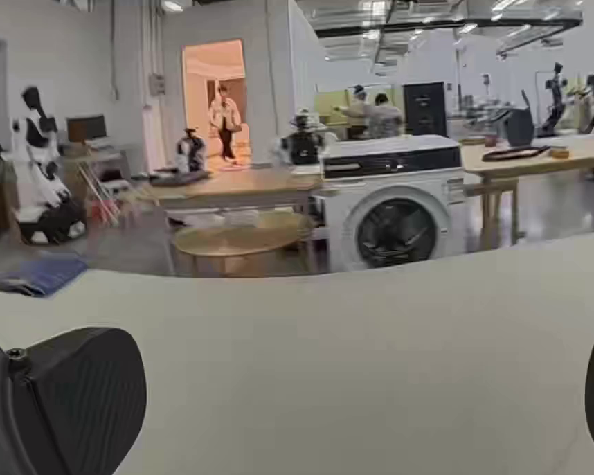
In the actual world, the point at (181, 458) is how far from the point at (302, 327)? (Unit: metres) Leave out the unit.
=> 0.43
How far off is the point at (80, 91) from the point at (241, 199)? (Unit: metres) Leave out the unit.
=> 5.13
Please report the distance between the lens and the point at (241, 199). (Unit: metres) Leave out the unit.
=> 1.73
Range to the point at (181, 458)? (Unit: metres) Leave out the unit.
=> 0.55
